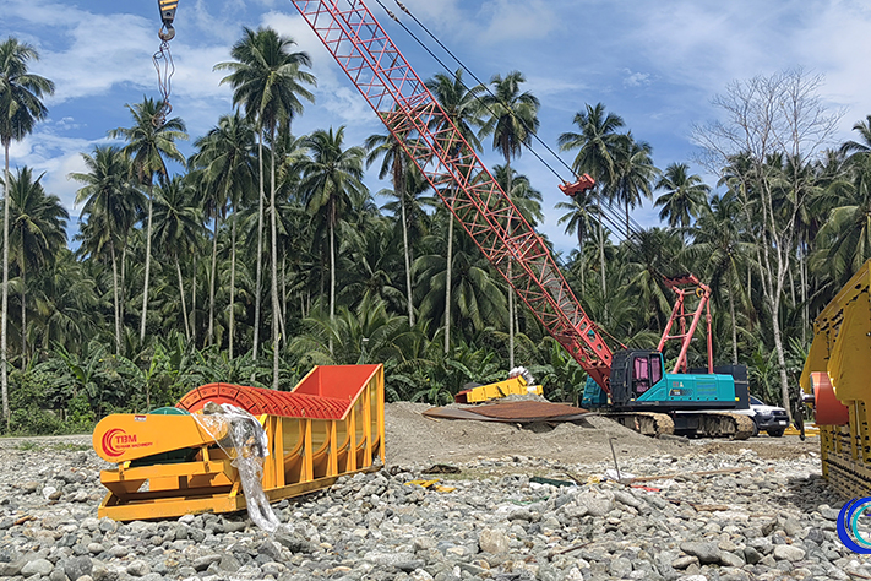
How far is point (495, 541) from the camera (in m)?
7.133
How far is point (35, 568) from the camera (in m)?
6.012
